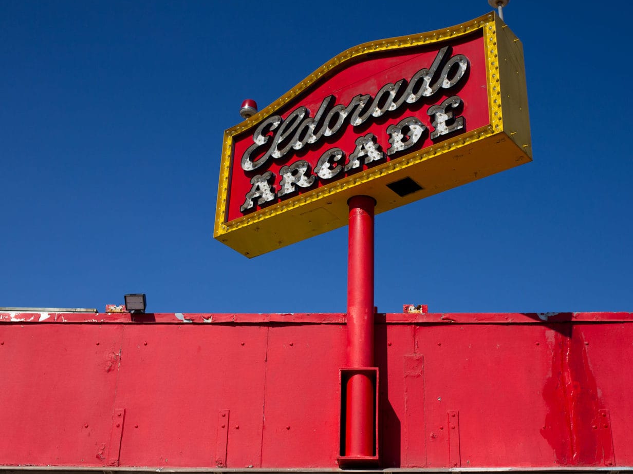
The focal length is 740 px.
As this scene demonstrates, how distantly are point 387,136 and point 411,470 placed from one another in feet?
17.8

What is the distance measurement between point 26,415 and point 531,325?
8061 mm

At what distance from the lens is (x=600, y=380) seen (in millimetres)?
11032

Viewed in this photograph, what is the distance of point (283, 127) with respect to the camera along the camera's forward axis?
563 inches

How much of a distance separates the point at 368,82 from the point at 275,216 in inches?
115

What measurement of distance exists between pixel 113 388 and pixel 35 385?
1.30m

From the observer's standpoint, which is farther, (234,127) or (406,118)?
(234,127)

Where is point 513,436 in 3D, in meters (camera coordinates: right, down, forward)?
(2.93, 2.98, 10.81)

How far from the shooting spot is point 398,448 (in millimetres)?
10897

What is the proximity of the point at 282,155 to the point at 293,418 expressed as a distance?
507cm

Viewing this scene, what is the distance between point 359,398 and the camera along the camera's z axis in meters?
10.8

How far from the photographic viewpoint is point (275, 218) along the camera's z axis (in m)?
13.4

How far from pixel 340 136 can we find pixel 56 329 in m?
5.82

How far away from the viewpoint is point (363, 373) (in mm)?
10950

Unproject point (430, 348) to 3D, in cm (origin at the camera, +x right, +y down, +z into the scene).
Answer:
(180, 175, 1158)

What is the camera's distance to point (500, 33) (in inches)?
470

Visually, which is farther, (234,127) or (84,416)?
(234,127)

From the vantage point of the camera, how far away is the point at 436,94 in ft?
40.0

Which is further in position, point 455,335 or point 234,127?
point 234,127

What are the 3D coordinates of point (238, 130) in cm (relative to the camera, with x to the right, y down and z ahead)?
(-156, -216, 1521)

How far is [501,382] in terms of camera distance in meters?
11.2
